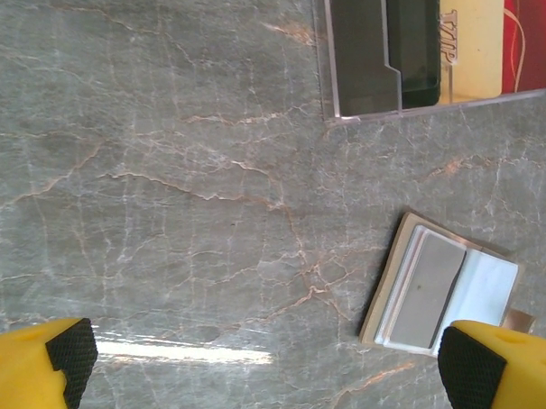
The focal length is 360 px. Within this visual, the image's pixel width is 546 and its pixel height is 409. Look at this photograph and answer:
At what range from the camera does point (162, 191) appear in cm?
18.6

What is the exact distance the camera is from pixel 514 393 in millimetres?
69

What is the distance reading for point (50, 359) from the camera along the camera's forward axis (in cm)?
7.6

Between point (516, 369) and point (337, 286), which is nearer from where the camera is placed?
point (516, 369)

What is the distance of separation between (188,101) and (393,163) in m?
0.151

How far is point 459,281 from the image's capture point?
0.294 metres

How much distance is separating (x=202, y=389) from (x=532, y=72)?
0.275 meters

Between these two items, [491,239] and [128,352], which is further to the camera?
[491,239]

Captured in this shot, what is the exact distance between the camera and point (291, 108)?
213mm

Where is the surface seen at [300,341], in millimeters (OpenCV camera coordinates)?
(19, 95, 244)

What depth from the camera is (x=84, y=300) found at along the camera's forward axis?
177mm

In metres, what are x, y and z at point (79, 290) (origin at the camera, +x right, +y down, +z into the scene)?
(-0.097, 0.043, 0.175)

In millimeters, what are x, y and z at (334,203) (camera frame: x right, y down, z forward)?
(41, -1, 238)

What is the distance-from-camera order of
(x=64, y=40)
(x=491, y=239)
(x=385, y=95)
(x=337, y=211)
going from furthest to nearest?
(x=491, y=239) → (x=337, y=211) → (x=385, y=95) → (x=64, y=40)

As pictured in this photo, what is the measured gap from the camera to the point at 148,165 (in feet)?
0.593

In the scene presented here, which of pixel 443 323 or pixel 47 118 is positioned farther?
pixel 443 323

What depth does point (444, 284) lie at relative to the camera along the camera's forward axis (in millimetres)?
287

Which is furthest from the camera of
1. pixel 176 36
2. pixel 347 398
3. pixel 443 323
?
pixel 443 323

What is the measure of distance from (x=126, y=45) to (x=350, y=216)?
0.170 m

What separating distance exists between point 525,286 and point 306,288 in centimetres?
26.7

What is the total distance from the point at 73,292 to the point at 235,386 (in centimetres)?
11.7

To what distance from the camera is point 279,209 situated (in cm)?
22.0

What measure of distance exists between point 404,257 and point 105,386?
0.696ft
